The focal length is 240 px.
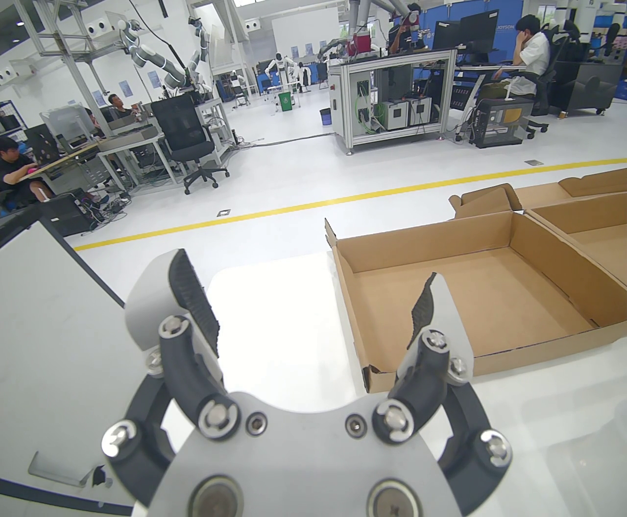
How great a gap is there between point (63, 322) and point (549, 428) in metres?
0.699

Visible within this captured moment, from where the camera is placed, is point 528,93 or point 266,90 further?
point 266,90

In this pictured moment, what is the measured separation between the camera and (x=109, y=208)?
297.7 centimetres

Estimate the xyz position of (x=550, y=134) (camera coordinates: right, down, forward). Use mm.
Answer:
(2857, -1480, 2465)

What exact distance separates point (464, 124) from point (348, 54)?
5.389ft

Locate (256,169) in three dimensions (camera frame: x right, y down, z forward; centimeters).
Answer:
(-64.3, -121.8, 306.5)

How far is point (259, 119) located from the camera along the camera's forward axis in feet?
16.388

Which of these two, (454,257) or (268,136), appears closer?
(454,257)

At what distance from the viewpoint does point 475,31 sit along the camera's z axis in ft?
7.003

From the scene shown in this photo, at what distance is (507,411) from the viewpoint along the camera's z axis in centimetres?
22.6

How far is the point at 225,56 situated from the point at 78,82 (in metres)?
3.336

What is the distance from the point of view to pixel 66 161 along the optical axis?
2650 mm

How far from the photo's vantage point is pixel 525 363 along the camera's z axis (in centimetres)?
24.2

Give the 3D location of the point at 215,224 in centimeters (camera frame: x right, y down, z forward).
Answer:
(-82.9, -34.0, 216.1)

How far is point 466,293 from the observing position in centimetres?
34.7

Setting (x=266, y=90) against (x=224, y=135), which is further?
(x=266, y=90)

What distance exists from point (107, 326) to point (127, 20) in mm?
4012

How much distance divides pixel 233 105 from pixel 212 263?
586.2 centimetres

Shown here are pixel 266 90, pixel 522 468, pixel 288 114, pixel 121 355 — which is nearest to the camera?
pixel 522 468

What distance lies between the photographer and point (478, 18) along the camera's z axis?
2.007m

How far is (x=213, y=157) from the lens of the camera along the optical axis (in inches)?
126.70

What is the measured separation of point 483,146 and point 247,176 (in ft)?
9.070

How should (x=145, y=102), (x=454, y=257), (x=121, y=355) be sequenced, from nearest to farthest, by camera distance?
(x=454, y=257)
(x=121, y=355)
(x=145, y=102)
